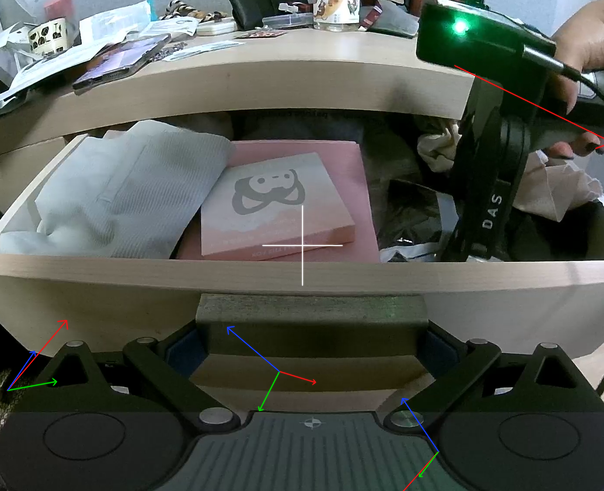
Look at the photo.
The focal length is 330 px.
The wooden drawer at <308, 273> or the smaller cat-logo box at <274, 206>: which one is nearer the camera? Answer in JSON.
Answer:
{"result": "wooden drawer"}
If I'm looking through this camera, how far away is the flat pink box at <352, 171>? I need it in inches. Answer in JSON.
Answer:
{"result_in": 10.5}
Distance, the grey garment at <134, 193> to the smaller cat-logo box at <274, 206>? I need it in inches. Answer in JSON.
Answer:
{"result_in": 4.0}
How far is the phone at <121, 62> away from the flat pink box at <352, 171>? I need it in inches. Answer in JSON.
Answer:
{"result_in": 10.0}
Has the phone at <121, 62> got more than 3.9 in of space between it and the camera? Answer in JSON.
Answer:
{"result": true}
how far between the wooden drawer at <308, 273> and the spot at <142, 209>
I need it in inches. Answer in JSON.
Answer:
{"result_in": 5.6}
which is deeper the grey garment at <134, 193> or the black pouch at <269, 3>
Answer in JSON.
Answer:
{"result": "black pouch"}
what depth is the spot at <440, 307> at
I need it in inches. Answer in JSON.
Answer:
{"result_in": 4.7}
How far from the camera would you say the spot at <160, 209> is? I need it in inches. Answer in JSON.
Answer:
{"result_in": 8.1}
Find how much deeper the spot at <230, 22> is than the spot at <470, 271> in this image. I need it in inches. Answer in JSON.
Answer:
{"result_in": 11.0}
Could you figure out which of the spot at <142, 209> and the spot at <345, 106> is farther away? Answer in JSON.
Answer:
{"result": "spot at <345, 106>"}
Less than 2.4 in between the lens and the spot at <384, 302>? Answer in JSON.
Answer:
{"result": false}
